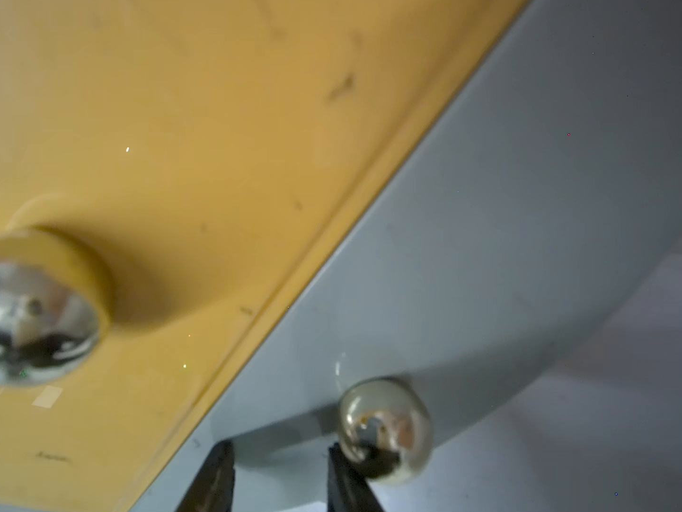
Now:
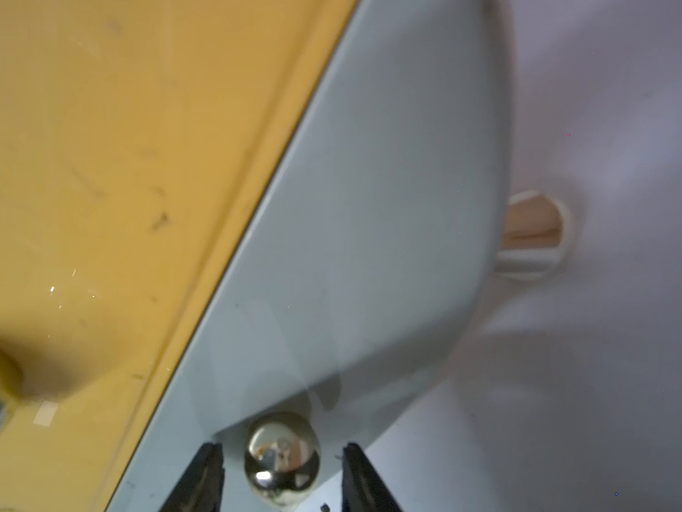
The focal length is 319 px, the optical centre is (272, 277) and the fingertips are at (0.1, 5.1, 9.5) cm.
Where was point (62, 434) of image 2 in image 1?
[140, 376]
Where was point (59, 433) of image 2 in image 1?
[138, 375]
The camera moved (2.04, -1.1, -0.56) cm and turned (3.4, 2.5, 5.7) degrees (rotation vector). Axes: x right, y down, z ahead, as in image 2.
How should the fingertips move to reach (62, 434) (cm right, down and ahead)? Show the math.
In image 1: (140, 376)
Lens distortion: small
Corrected for the turn = (140, 376) rotated by (-3.4, -2.5, -5.7) degrees = (132, 413)
Disparity in x = 132 − 62 = 70 px
Pixels from centre = 132 − 272 = -140 px
Depth = (focal length × move right − pixels from centre × move ahead) / disparity = (319 × 2.04 − (-140) × (-0.56)) / 70 = (650.76 − 78.4) / 70 = 572.36 / 70 = 8.2 cm
Right of the camera ≈ -5.4 cm
Down from the camera ≈ 3.8 cm
Offset = (right, down, depth) − fingertips = (-5.4, 3.8, 8.2) − (0.1, 5.1, 9.5) = (-5.5, -1.3, -1.3) cm
Between the fingers? no
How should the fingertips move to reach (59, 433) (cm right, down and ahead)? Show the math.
In image 1: (138, 375)
Lens distortion: small
Corrected for the turn = (138, 375) rotated by (-3.4, -2.5, -5.7) degrees = (130, 412)
Disparity in x = 130 − 59 = 71 px
Pixels from centre = 130 − 272 = -142 px
Depth = (focal length × move right − pixels from centre × move ahead) / disparity = (319 × 2.04 − (-142) × (-0.56)) / 71 = (650.76 − 79.52) / 71 = 571.24 / 71 = 8.0 cm
Right of the camera ≈ -5.4 cm
Down from the camera ≈ 3.7 cm
Offset = (right, down, depth) − fingertips = (-5.4, 3.7, 8.0) − (0.1, 5.1, 9.5) = (-5.5, -1.4, -1.5) cm
Between the fingers? no
